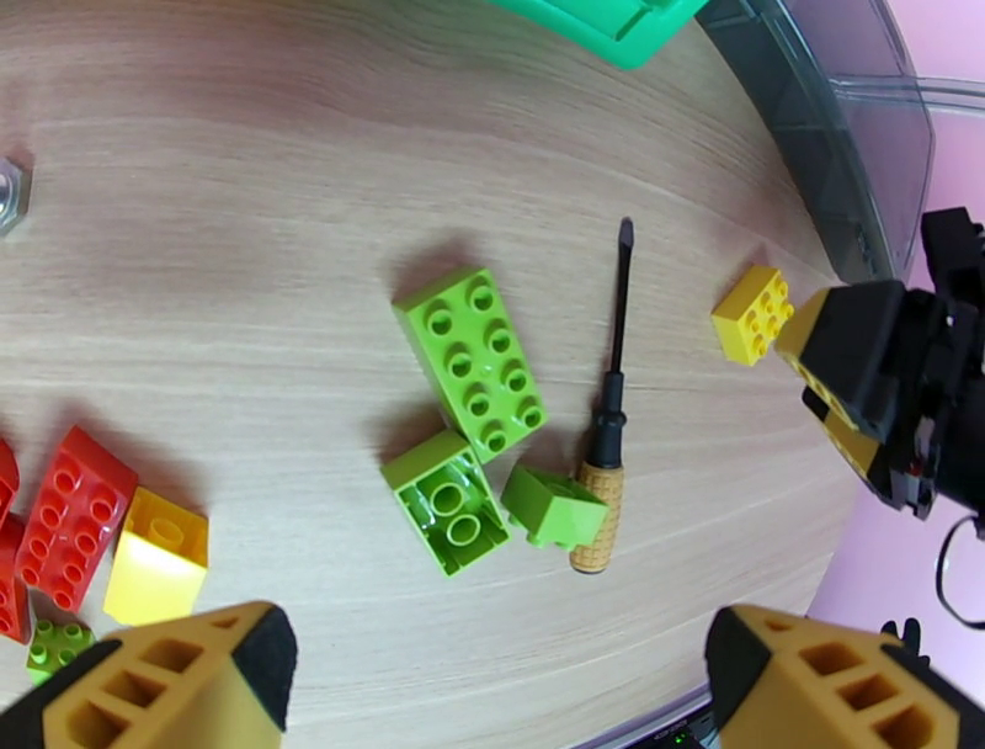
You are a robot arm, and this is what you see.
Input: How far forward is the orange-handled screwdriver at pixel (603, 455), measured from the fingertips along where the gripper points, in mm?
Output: ~126 millimetres.
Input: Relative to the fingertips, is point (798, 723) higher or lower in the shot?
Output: Lower.
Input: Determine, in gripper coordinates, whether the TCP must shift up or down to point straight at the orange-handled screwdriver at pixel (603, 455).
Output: Down.
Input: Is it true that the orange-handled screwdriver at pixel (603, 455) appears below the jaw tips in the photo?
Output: No.
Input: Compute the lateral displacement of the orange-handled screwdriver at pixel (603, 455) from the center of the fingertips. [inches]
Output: Right: 1.8 inches.
